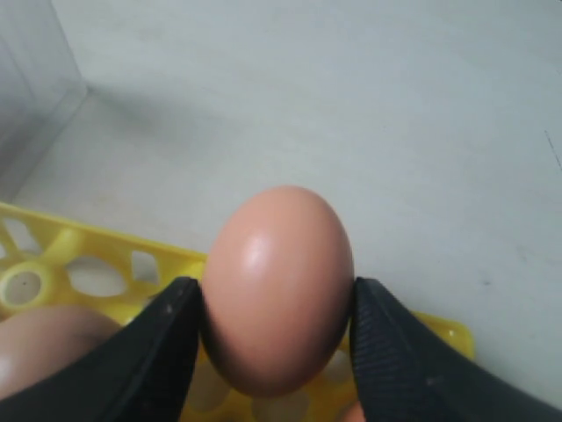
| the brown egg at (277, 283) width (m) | 0.04 |
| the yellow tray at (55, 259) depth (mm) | 142 |
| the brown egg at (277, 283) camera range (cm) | 10 |
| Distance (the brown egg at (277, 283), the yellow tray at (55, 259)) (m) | 0.08 |
